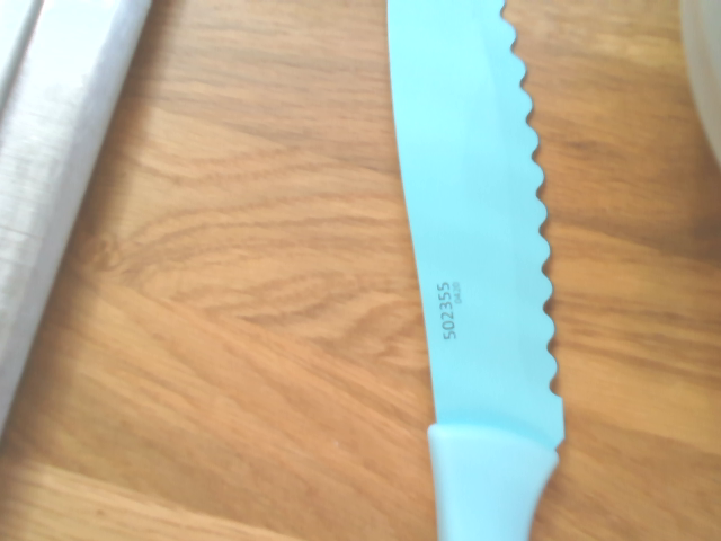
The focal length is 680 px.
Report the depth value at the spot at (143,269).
It's 18.6 centimeters away.
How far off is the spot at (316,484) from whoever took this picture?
The depth is 18.2 centimeters.
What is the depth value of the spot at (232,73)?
19.0 centimeters, roughly.
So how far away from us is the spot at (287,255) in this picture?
Estimated at 18.6 centimeters.
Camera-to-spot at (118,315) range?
Somewhere near 18.5 centimeters.
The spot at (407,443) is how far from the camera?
18.3 centimeters or so.
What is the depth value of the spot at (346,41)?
About 19.1 centimeters.
